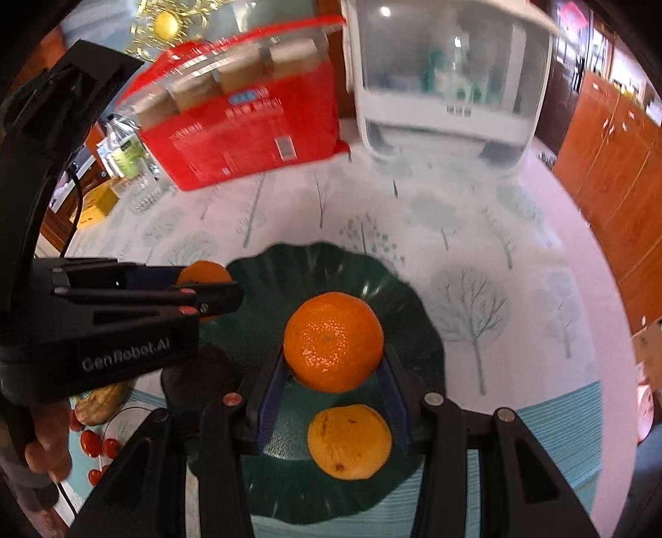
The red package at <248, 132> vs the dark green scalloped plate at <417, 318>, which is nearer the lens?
the dark green scalloped plate
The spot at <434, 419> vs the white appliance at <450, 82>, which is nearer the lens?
the spot at <434, 419>
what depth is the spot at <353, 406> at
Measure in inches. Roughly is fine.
about 6 in
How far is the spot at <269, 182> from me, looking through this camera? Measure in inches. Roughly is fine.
about 13 in
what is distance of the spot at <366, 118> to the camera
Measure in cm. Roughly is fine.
about 27 cm
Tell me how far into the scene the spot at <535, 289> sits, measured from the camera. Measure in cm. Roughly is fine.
about 21 cm
